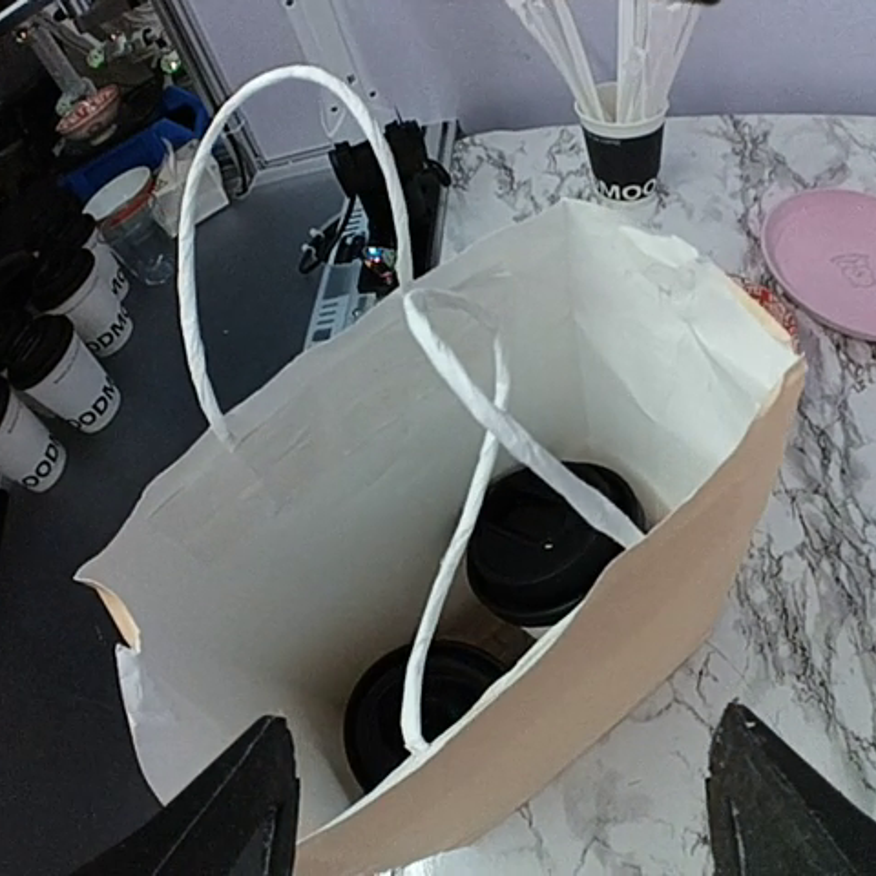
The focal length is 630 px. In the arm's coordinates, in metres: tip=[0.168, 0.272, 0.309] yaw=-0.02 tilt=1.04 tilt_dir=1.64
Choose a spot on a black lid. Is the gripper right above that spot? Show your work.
Black lid: at (458, 670)
Spot straight below the gripper: (574, 787)
Gap right in the picture: about -0.047 m
Gap up in the picture: about 0.053 m
Picture right, in the arm's axes = (cos(yaw), sin(yaw)) = (cos(-0.02), sin(-0.02)) = (1.000, -0.020)
Picture up, in the arm's axes = (-sin(yaw), cos(yaw)) = (0.020, 1.000)
Move = gap right * picture right + gap up * picture up = -0.047 * (1.000, -0.020) + 0.053 * (0.020, 1.000) = (-0.046, 0.054) m
Target = tip + move = (0.168, 0.272) + (-0.046, 0.054) = (0.122, 0.326) m
Length of the move = sqrt((-0.046)^2 + 0.054^2) = 0.071 m
Lined up (within 0.02 m)? 0.071 >= 0.02, so no
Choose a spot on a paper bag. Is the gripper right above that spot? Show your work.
Paper bag: at (271, 564)
Spot straight below the gripper: (574, 787)
Gap right in the picture: about -0.108 m
Gap up in the picture: about 0.079 m
Picture right, in the arm's axes = (cos(yaw), sin(yaw)) = (cos(-0.02), sin(-0.02)) = (1.000, -0.020)
Picture up, in the arm's axes = (-sin(yaw), cos(yaw)) = (0.020, 1.000)
Move = gap right * picture right + gap up * picture up = -0.108 * (1.000, -0.020) + 0.079 * (0.020, 1.000) = (-0.106, 0.081) m
Target = tip + move = (0.168, 0.272) + (-0.106, 0.081) = (0.062, 0.353) m
Length of the move = sqrt((-0.106)^2 + 0.081^2) = 0.133 m
Lined up (within 0.02 m)? 0.133 >= 0.02, so no
